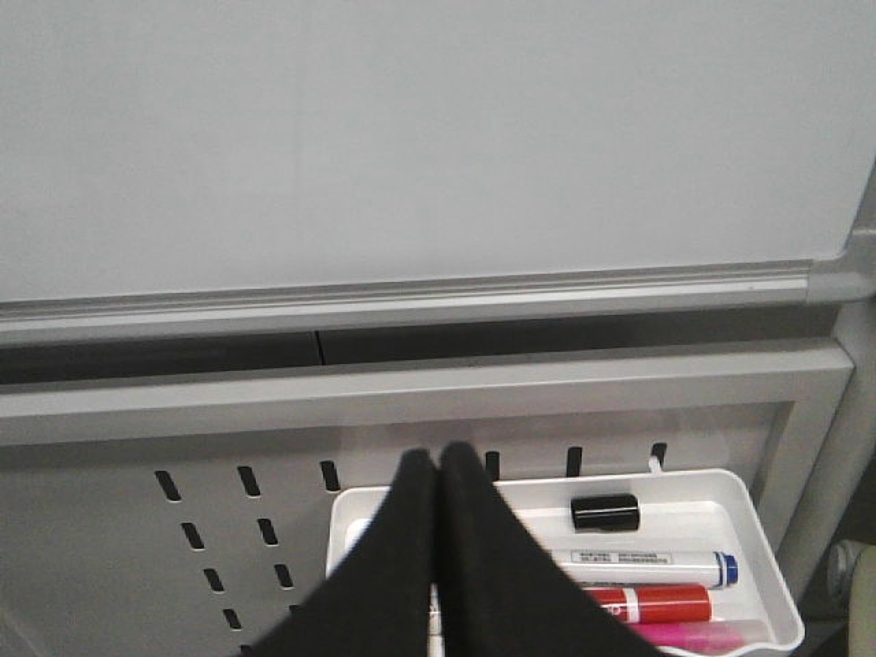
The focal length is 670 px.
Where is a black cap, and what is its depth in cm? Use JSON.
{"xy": [605, 512], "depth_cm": 33.0}
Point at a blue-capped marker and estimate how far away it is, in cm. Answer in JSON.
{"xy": [657, 564], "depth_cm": 31.1}
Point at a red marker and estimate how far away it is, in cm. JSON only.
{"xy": [657, 602], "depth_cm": 29.9}
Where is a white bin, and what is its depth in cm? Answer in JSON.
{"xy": [726, 493], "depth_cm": 33.3}
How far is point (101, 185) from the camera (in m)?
0.269
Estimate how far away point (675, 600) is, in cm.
30.1
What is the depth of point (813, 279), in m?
0.302
